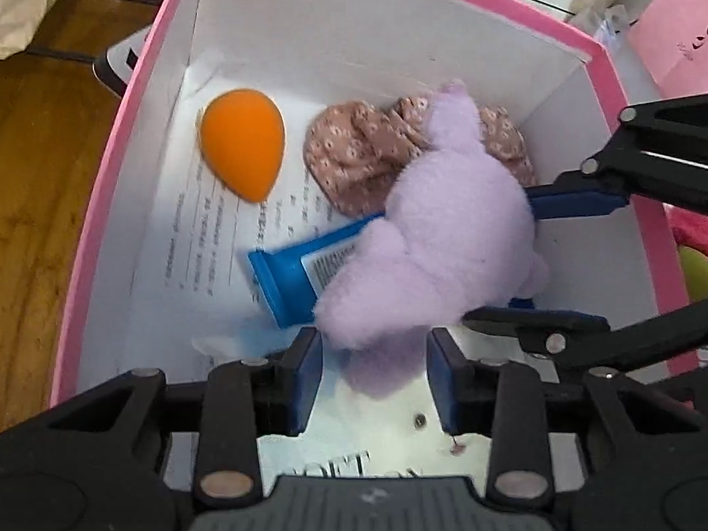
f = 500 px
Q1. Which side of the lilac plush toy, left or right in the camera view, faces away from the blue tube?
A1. Right

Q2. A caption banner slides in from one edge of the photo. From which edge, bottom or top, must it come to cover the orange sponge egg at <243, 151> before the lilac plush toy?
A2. Top

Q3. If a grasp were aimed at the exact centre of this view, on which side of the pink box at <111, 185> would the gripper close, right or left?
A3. Right

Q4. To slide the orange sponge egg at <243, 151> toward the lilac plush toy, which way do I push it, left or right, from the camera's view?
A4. Right

